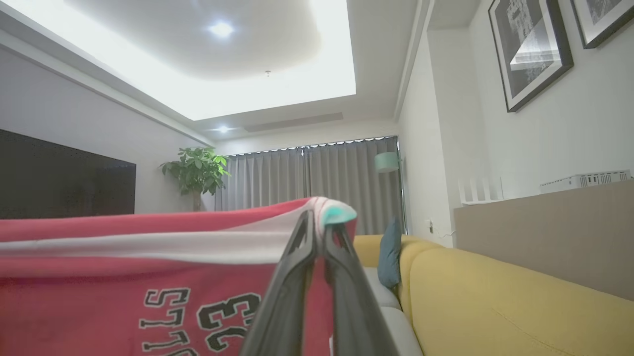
[request] Give the depth of the yellow sofa at pixel (495, 296) relative to the camera. (Unit: metres) Round it.
[reply] 0.5 m
[request] Need depth of the spot at (62, 125) from the camera. (Unit: metres) Round it.
[reply] 2.0 m
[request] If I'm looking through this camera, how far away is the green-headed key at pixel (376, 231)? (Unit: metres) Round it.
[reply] I'd need a view that shows the green-headed key, and this one doesn't.
[request] Compute the depth of the spot at (482, 131) in camera coordinates. (Unit: metres) Round it.
[reply] 1.6 m
